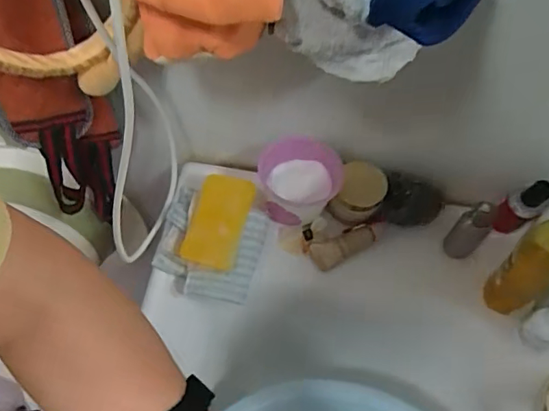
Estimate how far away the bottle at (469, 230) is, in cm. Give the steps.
Edge pixels: (492, 203), (448, 257)
Real span ~ 7.2 cm
Apparent span = sqrt((492 - 448)**2 + (257 - 203)**2) = 70 px
Focal length ~ 510 px
Depth = focal length * real span / apparent span = 510 * 7.2 / 70 = 52.5 cm
